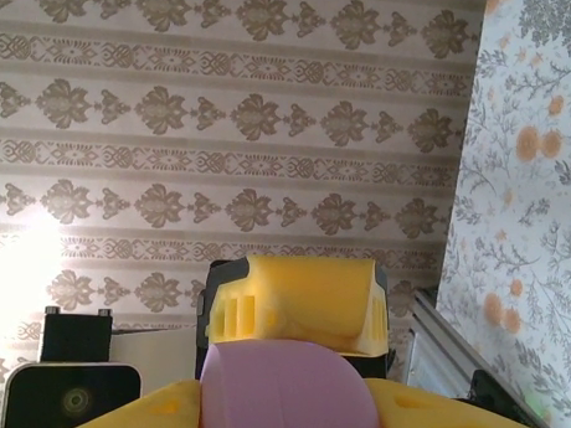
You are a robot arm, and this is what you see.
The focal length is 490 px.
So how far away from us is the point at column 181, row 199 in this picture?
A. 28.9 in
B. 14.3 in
A

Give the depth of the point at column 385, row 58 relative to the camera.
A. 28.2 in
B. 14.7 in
A

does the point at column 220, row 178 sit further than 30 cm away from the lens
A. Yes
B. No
A

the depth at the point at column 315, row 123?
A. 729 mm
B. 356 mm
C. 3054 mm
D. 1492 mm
A

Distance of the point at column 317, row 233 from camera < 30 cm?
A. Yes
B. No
B

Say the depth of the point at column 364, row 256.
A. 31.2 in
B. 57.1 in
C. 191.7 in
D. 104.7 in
A

